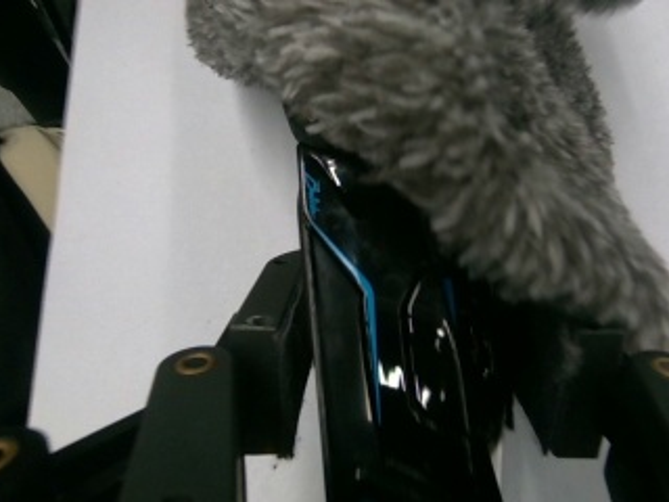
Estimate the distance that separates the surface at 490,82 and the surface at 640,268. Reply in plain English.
The surface at 490,82 and the surface at 640,268 sit about 0.036 m from each other.

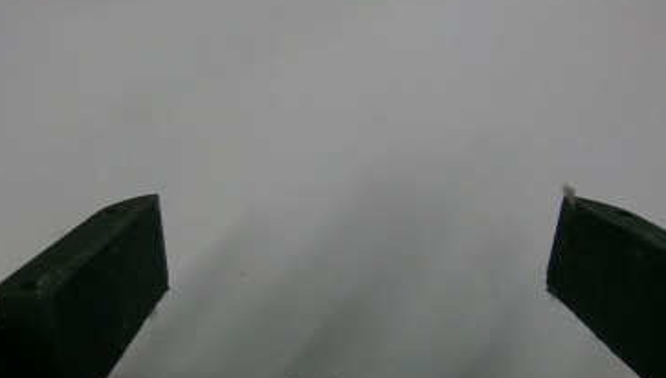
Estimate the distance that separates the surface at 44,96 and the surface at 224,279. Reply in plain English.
The surface at 44,96 and the surface at 224,279 sit about 0.158 m from each other.

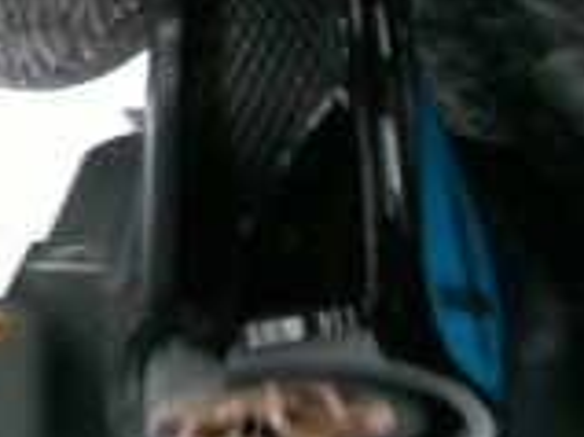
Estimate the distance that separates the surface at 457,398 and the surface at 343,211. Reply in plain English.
The surface at 457,398 and the surface at 343,211 sit about 0.020 m from each other.

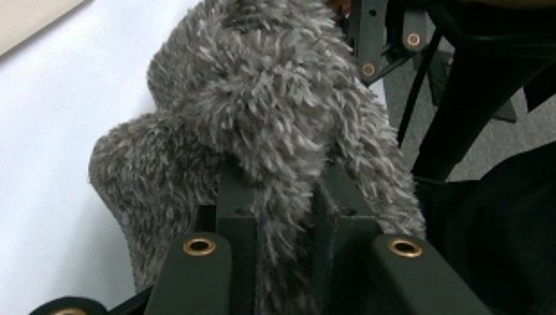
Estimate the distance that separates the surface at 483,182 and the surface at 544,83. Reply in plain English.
The surface at 483,182 and the surface at 544,83 sit about 0.889 m from each other.

